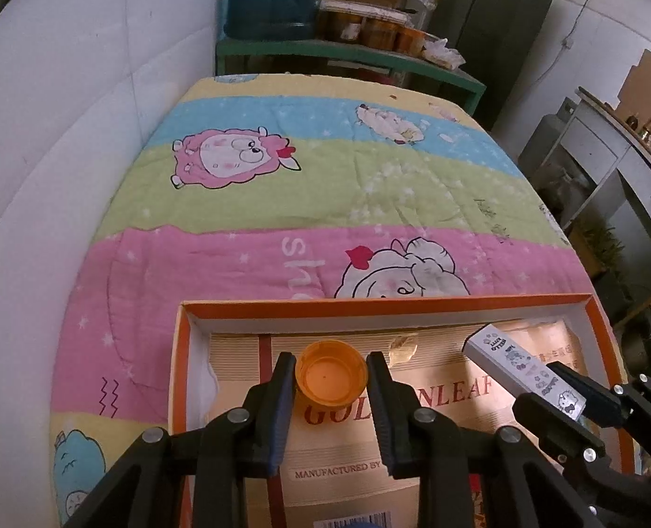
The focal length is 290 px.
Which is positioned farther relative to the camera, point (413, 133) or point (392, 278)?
point (413, 133)

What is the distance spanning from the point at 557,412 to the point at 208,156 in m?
0.30

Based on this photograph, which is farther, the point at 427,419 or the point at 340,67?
the point at 340,67

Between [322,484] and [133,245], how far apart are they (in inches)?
7.21

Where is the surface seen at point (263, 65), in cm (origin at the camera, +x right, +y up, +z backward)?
(-31.0, 99.7, -116.7)

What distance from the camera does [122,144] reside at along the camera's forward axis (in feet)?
0.70

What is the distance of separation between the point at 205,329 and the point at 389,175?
203 mm

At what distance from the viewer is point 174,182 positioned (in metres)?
0.21

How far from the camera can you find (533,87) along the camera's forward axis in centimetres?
136.2

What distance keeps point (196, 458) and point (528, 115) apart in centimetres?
235.4

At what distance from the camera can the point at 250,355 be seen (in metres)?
0.14

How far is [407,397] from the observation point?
3.37 inches

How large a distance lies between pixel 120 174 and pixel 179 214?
0.11 m

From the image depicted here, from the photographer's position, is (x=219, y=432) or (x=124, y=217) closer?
(x=219, y=432)

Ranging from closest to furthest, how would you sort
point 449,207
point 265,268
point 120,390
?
point 120,390 → point 265,268 → point 449,207

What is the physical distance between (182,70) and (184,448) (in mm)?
509

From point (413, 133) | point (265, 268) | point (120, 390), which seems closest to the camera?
point (120, 390)

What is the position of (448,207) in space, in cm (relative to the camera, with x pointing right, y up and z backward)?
(10.9, 5.2, -23.8)

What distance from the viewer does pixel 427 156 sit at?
0.29 m

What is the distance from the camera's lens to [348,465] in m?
0.11

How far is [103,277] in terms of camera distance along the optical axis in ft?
0.49

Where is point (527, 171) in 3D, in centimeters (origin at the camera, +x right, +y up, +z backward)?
(111.6, 54.5, -125.9)

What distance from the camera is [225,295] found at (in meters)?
0.15
